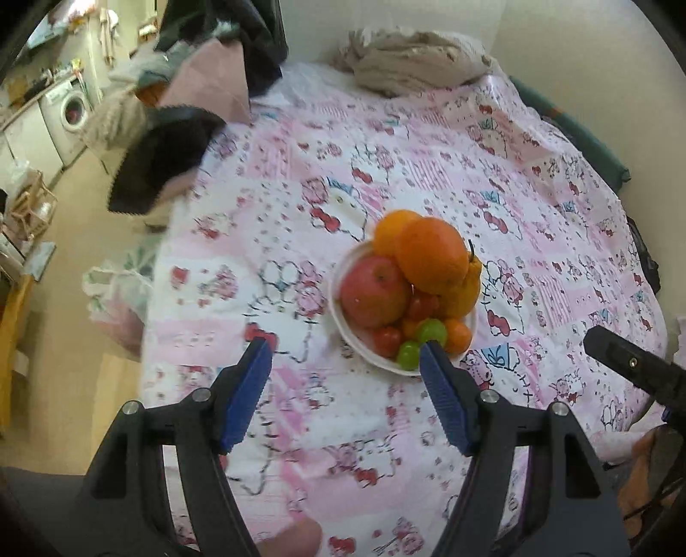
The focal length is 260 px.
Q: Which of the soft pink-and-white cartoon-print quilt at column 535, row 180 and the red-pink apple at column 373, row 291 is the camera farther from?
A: soft pink-and-white cartoon-print quilt
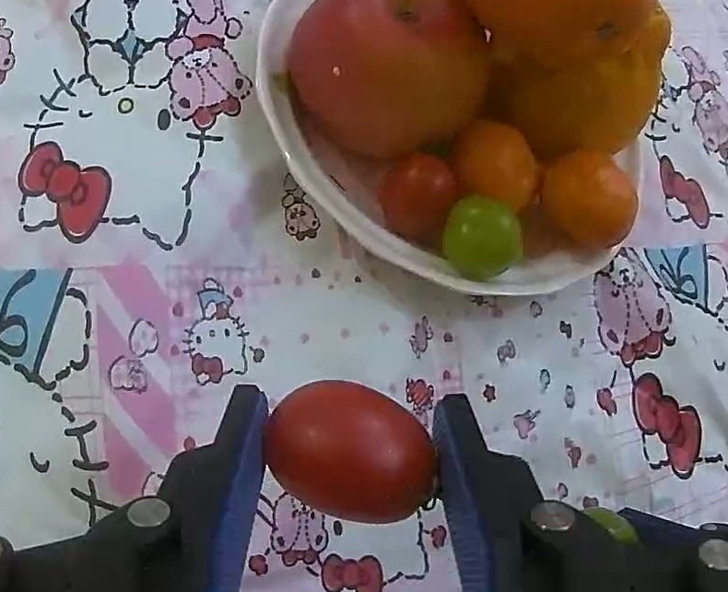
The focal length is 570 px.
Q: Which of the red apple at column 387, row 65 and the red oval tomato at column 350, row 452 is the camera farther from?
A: red apple
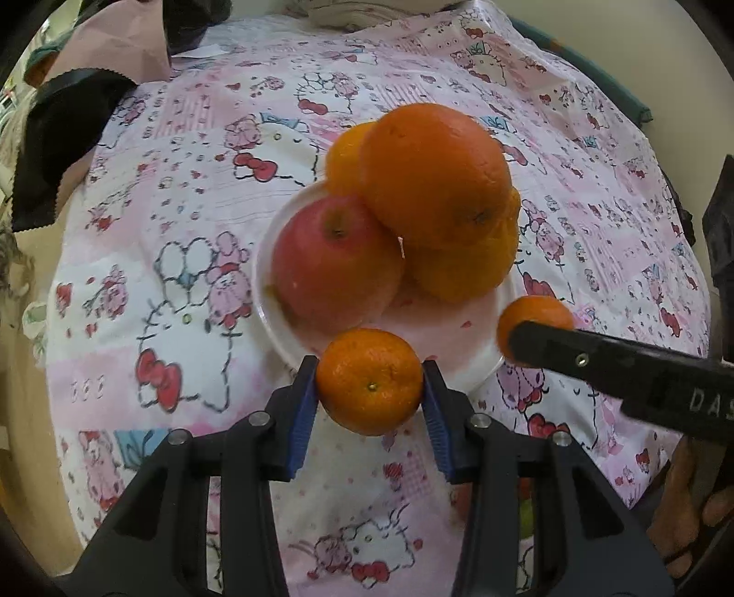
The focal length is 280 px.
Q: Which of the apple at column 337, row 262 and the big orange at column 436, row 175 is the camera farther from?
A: apple
